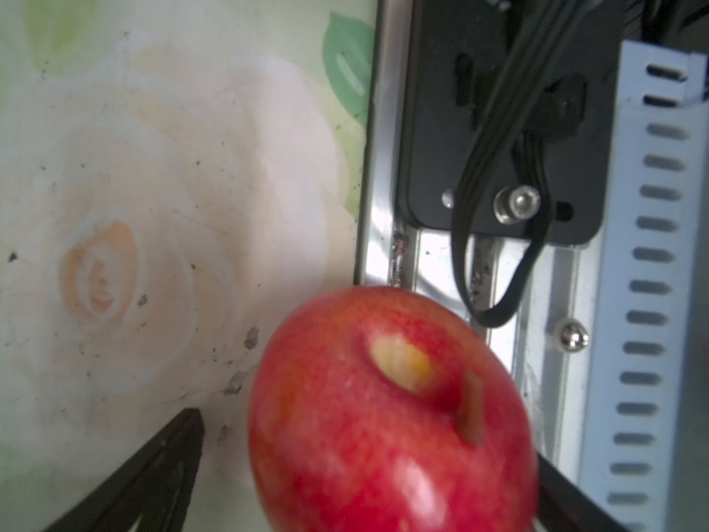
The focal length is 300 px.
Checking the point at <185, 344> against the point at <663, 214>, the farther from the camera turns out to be the point at <663, 214>.
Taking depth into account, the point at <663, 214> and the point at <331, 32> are 0.141 meters apart.
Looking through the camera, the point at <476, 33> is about 0.098 meters away.
